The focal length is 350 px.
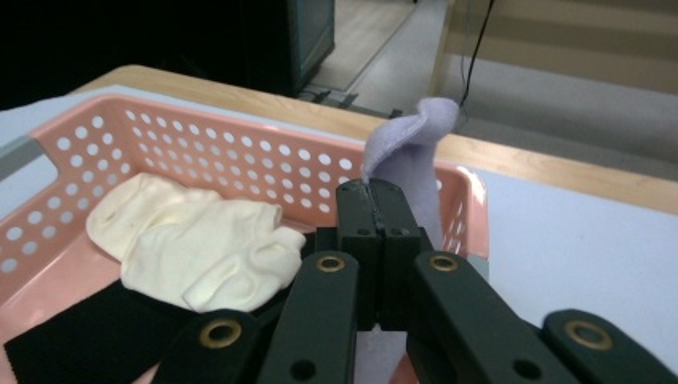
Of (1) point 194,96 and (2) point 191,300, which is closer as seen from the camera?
(2) point 191,300

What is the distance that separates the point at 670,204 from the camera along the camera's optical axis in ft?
1.095

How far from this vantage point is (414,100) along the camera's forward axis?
1742mm

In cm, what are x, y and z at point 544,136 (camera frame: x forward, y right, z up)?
(158.5, 94.5, 25.1)

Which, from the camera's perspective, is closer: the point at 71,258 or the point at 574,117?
the point at 71,258

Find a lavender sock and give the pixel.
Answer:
(416, 156)

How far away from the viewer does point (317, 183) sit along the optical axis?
0.826ft

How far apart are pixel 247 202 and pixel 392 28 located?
2.505 metres

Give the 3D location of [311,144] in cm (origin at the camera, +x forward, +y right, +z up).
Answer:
(23.2, -1.8, 3.1)

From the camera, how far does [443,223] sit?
0.232 meters

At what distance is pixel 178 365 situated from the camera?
49mm

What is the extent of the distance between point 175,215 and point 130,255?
0.041 m

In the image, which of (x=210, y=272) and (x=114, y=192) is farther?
(x=114, y=192)

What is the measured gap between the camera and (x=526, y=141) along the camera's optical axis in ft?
5.119

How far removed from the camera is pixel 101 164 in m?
0.272

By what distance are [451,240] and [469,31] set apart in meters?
1.295

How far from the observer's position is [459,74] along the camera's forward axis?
1.425 m

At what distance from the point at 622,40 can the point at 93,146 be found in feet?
4.889
